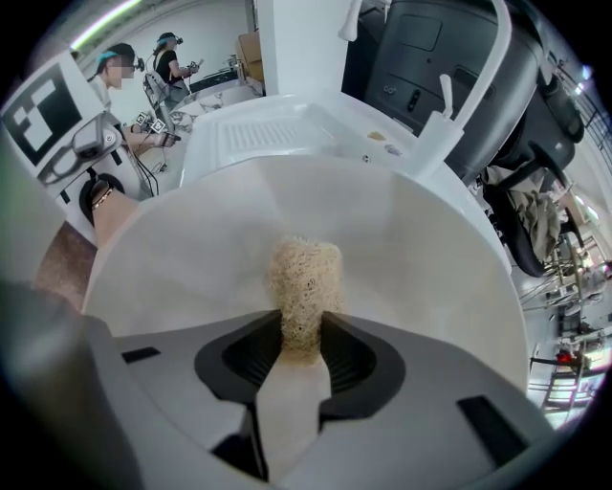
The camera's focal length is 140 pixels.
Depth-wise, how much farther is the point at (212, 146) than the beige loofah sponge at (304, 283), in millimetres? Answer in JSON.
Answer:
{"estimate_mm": 124}
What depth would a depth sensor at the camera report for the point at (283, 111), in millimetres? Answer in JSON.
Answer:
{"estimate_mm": 330}
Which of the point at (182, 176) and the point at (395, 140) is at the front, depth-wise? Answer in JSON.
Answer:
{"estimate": "point at (182, 176)"}
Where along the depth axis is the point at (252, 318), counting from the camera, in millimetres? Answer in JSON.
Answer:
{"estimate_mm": 88}
